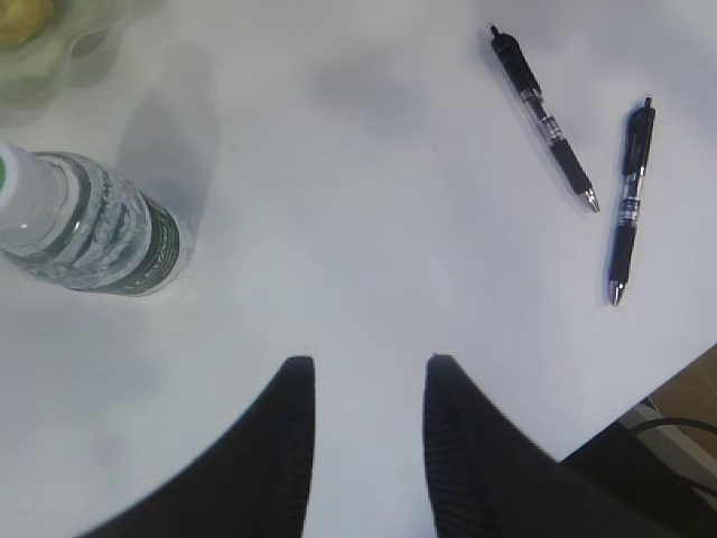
the spot at pixel (517,322) depth (inches)	14.6
deeper of the spot at pixel (649,475) and the spot at pixel (533,306)	spot at pixel (649,475)
closer: the spot at pixel (34,490) or the spot at pixel (129,194)	spot at pixel (129,194)
Euclidean the spot at pixel (129,194)–the spot at pixel (517,322) (inches)	9.9
the spot at pixel (198,172) distance from lens (inches)	14.6
